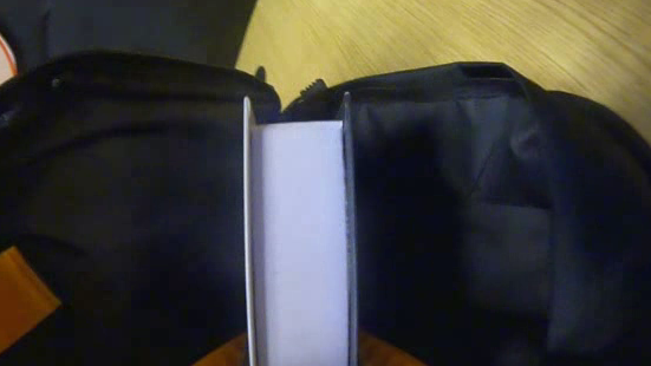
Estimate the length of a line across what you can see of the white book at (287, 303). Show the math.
True span ≈ 3.5 cm
Edges: (247, 305), (356, 302)
Span in pixels = sqrt((356 - 247)^2 + (305 - 302)^2) = 109 px
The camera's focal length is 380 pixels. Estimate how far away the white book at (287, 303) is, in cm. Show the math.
Distance from the camera = focal length * true span / span in pixels = 380 * 3.5 / 109 = 12.2 cm
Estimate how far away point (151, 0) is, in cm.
46.9
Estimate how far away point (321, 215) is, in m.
0.119
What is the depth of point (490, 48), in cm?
19.9
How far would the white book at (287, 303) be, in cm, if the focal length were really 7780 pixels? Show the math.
Distance from the camera = focal length * true span / span in pixels = 7780 * 3.5 / 109 = 249.8 cm
